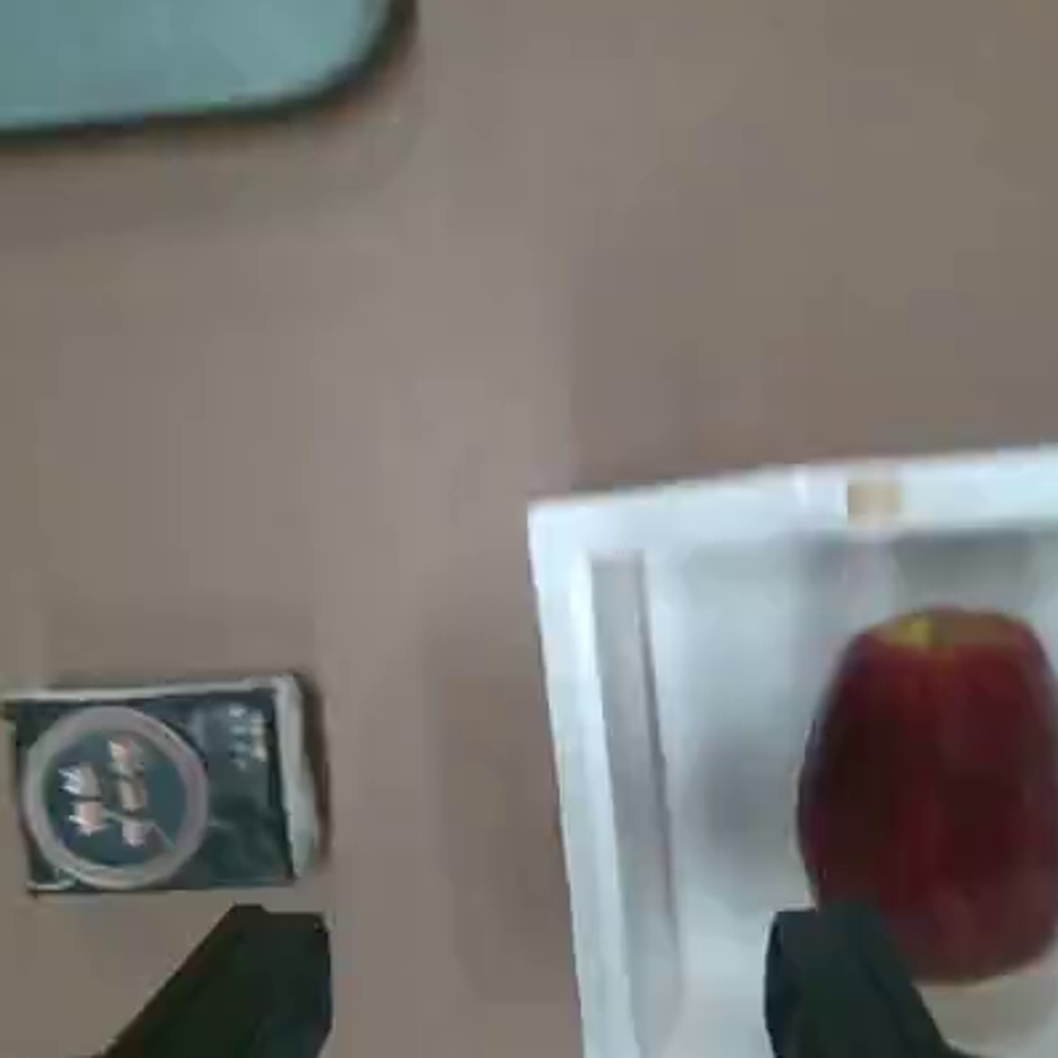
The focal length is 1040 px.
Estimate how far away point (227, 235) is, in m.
0.281
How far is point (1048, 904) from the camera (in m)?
0.227
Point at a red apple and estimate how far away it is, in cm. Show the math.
Location: (936, 792)
Endpoints: (939, 608), (939, 979)
Size in pixels = 979 - 608 = 371 px
True size ≈ 8.4 cm
Depth = focal length × true size / size in pixels = 1040 × 8.4 / 371 = 23.5 cm
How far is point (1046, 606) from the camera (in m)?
0.286
